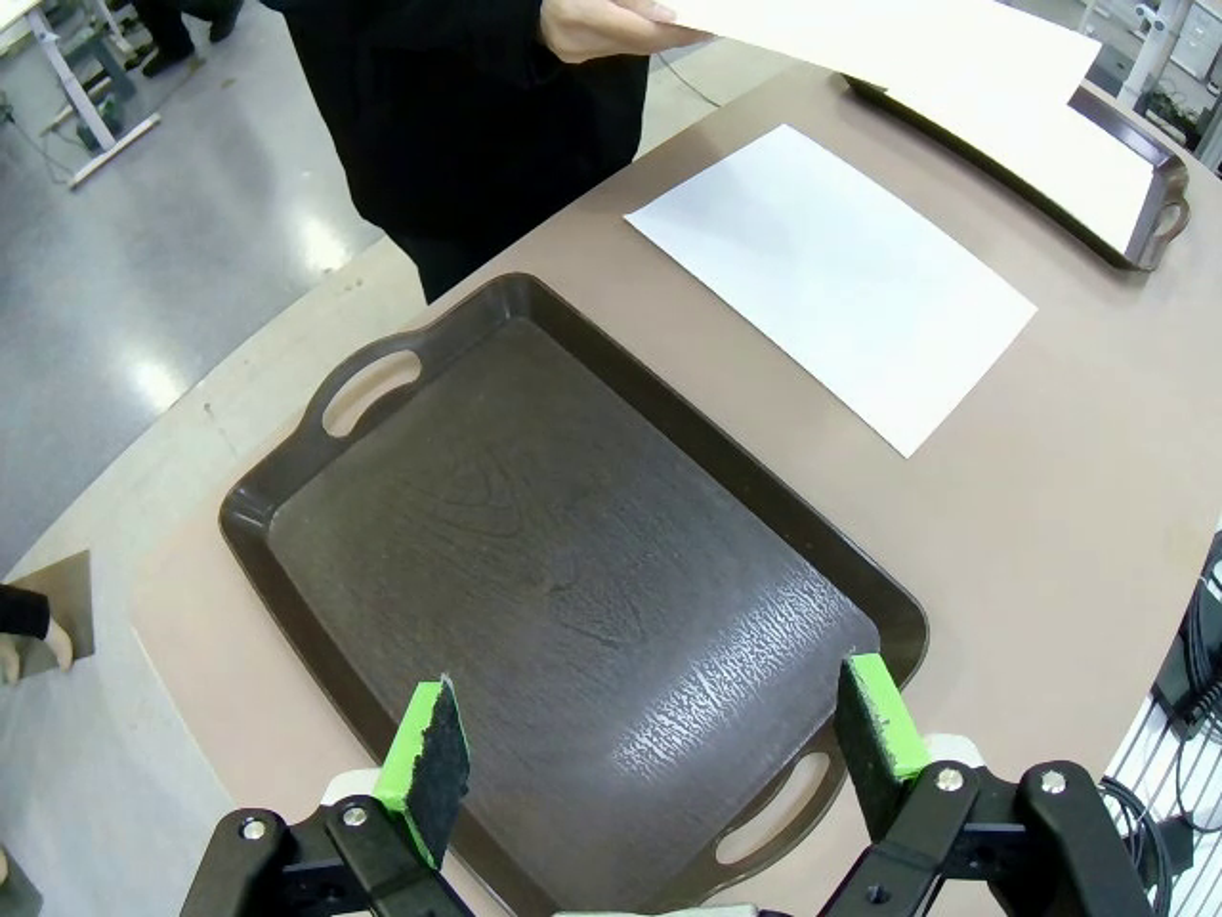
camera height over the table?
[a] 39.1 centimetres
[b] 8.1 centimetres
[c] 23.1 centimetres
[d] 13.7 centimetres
[a]
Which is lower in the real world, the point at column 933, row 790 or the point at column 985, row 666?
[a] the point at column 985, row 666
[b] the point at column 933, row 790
[a]
